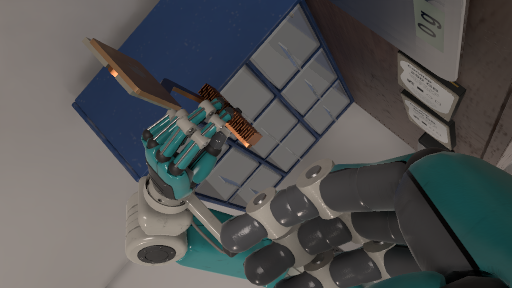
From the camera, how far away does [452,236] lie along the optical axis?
6.4cm

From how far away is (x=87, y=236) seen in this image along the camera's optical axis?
36.92 inches

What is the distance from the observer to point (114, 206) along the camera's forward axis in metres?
0.934

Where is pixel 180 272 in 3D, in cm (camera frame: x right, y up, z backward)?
(-17.0, -28.9, -107.8)

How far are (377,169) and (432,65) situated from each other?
313 mm

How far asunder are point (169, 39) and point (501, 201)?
1.920 ft

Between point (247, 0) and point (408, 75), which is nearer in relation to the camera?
point (408, 75)

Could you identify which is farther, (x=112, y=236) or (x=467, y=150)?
(x=112, y=236)

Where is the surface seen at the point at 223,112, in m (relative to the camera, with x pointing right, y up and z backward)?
(-0.024, 0.023, -0.349)

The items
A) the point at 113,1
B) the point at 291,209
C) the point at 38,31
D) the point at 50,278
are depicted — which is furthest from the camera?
the point at 50,278

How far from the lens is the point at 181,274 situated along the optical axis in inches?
42.36

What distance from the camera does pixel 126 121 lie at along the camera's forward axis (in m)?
0.607

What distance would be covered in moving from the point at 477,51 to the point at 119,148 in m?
0.425

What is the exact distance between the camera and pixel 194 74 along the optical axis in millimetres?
588

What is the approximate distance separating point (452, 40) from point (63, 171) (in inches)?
25.12

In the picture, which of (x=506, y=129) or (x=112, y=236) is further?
(x=112, y=236)

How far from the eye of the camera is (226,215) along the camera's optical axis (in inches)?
19.99

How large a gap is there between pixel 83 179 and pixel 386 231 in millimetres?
776

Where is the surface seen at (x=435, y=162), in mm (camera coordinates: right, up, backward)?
(30, -3, -81)

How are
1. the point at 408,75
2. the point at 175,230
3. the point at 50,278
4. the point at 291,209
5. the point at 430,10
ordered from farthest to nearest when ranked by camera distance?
1. the point at 50,278
2. the point at 408,75
3. the point at 175,230
4. the point at 430,10
5. the point at 291,209

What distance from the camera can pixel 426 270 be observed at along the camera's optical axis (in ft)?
0.216

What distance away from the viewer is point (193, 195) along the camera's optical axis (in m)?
0.425

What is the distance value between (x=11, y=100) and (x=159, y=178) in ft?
1.124
